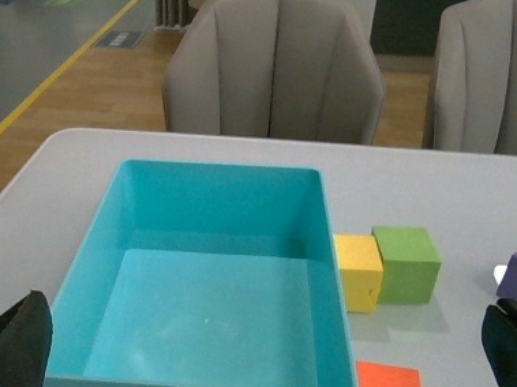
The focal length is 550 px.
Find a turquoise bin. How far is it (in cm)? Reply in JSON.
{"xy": [203, 345], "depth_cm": 54.4}
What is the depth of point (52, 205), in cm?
77.1
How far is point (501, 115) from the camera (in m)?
1.008
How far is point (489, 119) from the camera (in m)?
1.004
